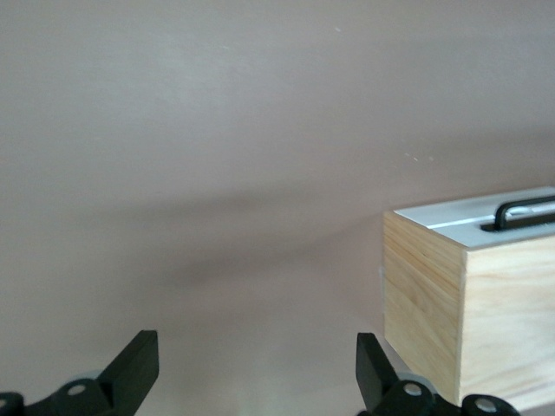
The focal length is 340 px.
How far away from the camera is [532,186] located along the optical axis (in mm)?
631

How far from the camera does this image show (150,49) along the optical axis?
1.493 ft

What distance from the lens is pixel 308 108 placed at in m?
0.516

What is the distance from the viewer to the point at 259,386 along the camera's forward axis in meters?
0.624

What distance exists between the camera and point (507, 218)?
46.8 cm

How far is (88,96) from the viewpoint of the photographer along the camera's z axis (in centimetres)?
45.5

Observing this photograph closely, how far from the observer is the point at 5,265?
48.9 cm

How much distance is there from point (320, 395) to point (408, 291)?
11.25 inches

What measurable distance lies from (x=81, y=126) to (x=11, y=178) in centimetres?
12.0

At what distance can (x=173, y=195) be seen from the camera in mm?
510

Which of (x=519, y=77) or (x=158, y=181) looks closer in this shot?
(x=158, y=181)

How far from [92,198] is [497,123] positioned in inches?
26.57

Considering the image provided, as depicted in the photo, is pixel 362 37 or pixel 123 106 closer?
pixel 123 106

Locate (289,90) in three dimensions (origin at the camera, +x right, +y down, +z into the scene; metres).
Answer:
(0.013, -0.182, 0.504)

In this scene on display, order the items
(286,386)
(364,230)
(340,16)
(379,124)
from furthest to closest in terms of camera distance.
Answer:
(286,386) > (364,230) > (379,124) > (340,16)

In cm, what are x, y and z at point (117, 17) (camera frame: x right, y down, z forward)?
(-21.4, -25.6, 43.9)

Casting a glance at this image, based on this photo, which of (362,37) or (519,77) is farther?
(519,77)

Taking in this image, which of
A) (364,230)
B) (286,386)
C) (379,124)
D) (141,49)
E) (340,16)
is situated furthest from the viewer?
(286,386)

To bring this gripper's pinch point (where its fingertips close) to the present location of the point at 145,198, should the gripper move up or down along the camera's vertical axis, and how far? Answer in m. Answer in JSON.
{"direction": "up", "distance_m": 0.082}

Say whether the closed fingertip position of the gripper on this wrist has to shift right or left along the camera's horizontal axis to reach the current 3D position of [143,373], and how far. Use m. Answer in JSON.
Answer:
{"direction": "left", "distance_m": 0.045}

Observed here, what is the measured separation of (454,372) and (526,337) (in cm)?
11.0

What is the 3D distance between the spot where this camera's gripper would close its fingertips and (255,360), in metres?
0.493

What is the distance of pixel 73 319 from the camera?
1.730ft

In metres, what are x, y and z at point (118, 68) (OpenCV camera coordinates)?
(-0.220, -0.195, 0.454)

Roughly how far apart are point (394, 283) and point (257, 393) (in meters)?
0.326

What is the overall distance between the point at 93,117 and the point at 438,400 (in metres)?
0.510

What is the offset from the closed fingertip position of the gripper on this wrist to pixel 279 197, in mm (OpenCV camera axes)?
(9, -86, 378)
